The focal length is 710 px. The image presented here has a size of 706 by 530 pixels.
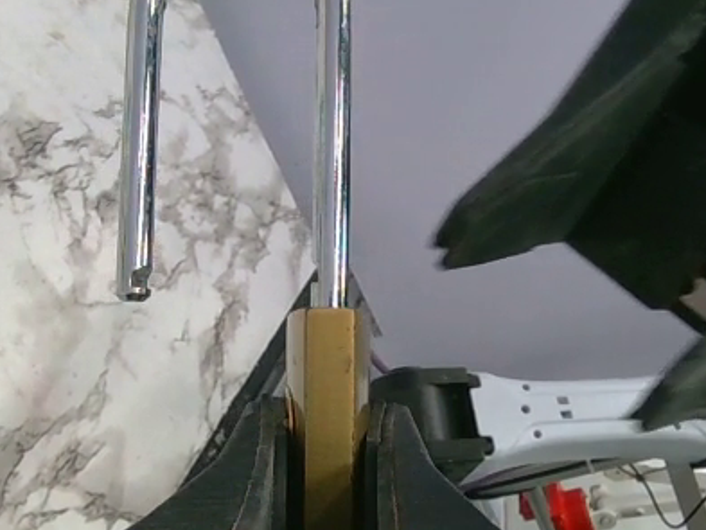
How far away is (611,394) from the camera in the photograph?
0.484m

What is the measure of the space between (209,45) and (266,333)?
0.902 ft

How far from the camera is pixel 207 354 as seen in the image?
48.3 centimetres

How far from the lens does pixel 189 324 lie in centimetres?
47.5

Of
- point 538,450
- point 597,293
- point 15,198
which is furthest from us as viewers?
point 597,293

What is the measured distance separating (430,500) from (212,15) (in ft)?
2.247

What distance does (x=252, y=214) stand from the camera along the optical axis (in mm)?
625

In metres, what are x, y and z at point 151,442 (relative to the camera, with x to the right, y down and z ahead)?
(-0.115, 0.102, 0.397)

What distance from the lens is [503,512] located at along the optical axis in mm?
1138

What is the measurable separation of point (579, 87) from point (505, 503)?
1.136 metres

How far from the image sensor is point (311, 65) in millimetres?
712

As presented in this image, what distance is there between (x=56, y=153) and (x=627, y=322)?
0.597m

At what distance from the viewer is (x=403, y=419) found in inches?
5.07

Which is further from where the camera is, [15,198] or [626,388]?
[626,388]

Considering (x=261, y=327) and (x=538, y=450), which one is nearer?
(x=538, y=450)

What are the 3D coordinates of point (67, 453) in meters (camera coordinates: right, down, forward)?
(-0.139, 0.092, 0.337)

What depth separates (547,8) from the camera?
0.654 metres

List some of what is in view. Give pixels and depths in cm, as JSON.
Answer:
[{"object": "shackle", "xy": [327, 90], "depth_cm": 12.8}]
